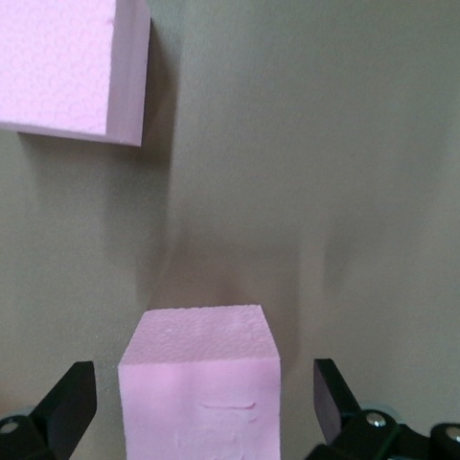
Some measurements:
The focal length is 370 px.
What distance separates the pink block at pixel [200, 383] from the camera? Reply in plain English. Measured from the camera, the pink block at pixel [200, 383] is 4.7 inches away.
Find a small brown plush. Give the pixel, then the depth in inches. I can't find the small brown plush in this picture.
